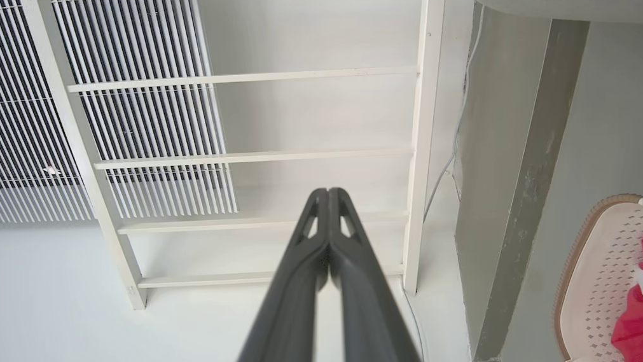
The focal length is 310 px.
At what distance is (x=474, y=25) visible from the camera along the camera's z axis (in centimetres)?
82.3

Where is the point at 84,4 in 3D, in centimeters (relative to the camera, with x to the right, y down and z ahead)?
(-57.7, -43.1, 71.5)

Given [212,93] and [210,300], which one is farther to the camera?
[210,300]

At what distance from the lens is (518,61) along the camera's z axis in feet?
2.099

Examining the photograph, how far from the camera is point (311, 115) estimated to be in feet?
3.295

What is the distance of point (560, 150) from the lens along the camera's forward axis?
634 millimetres

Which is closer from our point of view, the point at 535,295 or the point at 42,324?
the point at 535,295

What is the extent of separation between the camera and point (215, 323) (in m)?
1.028

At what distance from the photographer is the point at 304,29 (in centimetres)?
89.6

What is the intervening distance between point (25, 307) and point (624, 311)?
5.316ft

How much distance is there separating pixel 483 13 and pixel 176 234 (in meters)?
1.158

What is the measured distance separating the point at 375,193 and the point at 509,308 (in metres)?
0.510

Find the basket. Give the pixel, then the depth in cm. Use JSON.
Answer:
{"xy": [598, 263], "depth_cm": 43.5}

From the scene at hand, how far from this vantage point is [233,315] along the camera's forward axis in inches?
40.80

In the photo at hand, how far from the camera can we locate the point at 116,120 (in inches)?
33.93

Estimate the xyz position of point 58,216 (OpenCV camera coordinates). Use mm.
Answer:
(-993, 136, 1141)

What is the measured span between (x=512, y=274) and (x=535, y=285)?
5.1 cm

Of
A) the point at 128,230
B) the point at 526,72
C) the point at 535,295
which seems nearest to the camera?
the point at 526,72
